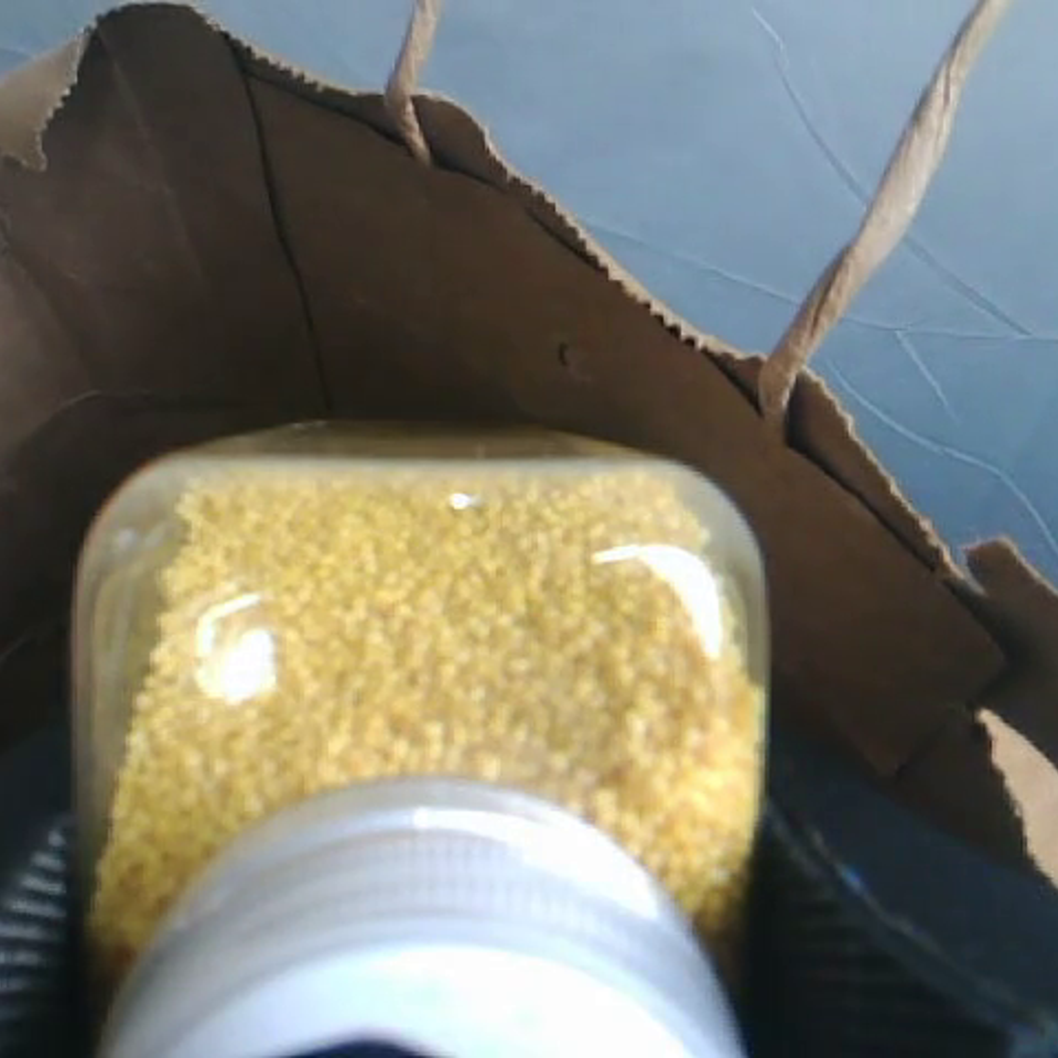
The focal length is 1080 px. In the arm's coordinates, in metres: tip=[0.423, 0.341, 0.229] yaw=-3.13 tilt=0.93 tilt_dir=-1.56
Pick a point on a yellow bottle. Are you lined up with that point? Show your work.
Yellow bottle: pixel (424, 662)
Going straight down, the gripper lands at: (412, 789)
Offset right in the picture ≈ -0.001 m
Offset up in the picture ≈ -0.004 m
Picture right, in the arm's axes = (cos(yaw), sin(yaw)) = (cos(-3.13), sin(-3.13)) = (-1.000, -0.012)
Picture up, in the arm's axes = (-sin(yaw), cos(yaw)) = (0.012, -1.000)
Move = offset right · picture right + offset up · picture up = -0.001 · (-1.000, -0.012) + (-0.004) · (0.012, -1.000) = (0.001, 0.004) m
New position = tip + move = (0.423, 0.341) + (0.001, 0.004) = (0.424, 0.345) m
Distance to move = √(0.001² + 0.004²) = 0.004 m
Lined up (within 0.02 m)? 0.004 < 0.02, so yes
